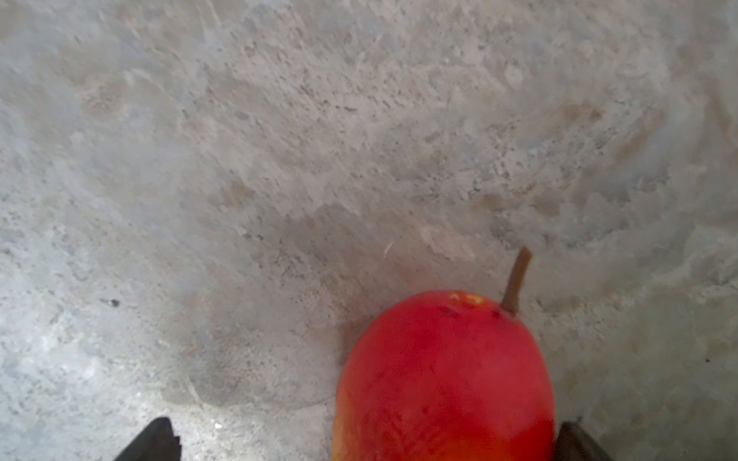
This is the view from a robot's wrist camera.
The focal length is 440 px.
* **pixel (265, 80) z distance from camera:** 4 inches
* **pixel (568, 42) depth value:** 5 inches
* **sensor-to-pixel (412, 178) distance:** 5 inches
